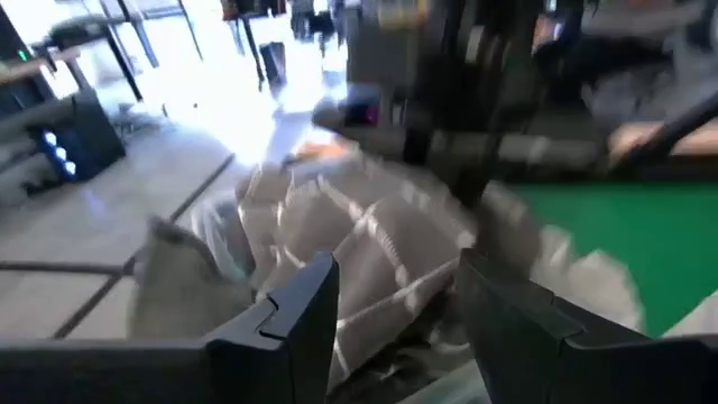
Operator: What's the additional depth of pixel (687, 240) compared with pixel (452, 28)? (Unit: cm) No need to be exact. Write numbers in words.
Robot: Twenty-two centimetres.
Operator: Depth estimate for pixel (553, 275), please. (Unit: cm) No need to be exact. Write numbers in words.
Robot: Thirty-two centimetres.
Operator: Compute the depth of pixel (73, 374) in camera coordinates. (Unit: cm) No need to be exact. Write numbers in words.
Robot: Four centimetres.
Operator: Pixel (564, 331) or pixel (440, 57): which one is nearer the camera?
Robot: Pixel (564, 331).
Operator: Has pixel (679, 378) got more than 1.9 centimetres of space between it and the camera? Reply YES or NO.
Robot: YES.
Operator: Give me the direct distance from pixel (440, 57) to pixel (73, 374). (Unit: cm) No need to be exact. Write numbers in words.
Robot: Eighteen centimetres.
